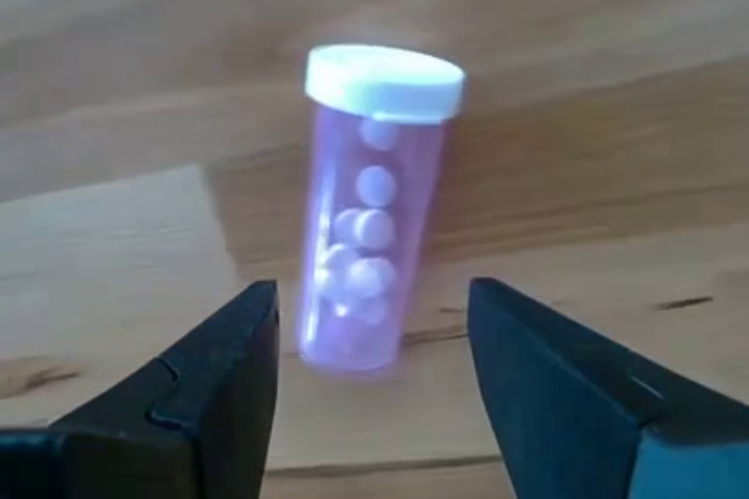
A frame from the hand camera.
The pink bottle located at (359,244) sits 12 cm from the camera.
